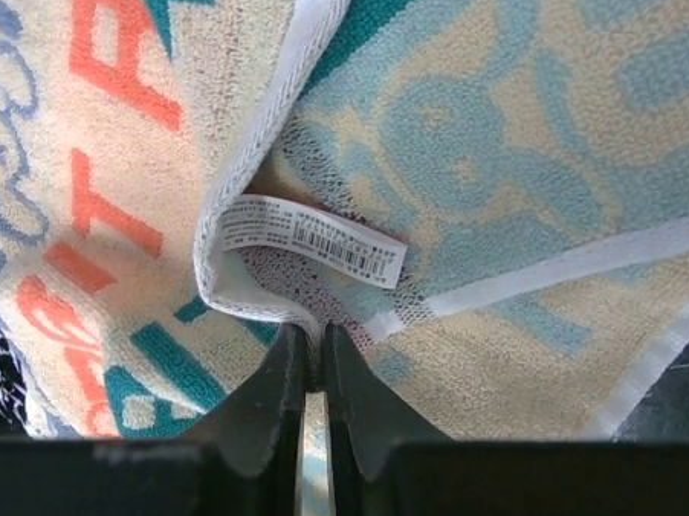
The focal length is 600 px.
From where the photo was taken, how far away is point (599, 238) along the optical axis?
134 mm

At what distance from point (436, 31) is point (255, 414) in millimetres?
87

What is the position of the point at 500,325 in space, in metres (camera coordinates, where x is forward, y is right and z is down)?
(0.157, 0.040, 0.018)

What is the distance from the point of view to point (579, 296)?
0.470 feet

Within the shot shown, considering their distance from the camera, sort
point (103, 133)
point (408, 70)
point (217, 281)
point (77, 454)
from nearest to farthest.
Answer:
point (77, 454) < point (408, 70) < point (217, 281) < point (103, 133)

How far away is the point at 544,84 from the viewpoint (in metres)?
0.122

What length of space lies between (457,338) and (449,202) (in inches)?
1.61

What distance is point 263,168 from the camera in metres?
0.158

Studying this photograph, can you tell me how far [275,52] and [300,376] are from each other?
0.076m

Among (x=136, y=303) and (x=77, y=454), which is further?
(x=136, y=303)

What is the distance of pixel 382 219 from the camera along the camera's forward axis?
0.154 meters

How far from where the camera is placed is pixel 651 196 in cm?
12.5

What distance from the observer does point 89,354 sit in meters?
0.212

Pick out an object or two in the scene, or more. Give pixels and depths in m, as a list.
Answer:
- white care label [309, 243]: 0.161 m

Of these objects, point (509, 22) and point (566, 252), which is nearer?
point (509, 22)

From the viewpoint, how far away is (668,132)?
0.384 feet

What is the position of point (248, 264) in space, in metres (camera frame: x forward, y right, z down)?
(0.169, -0.027, 0.002)

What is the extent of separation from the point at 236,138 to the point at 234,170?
1.1cm
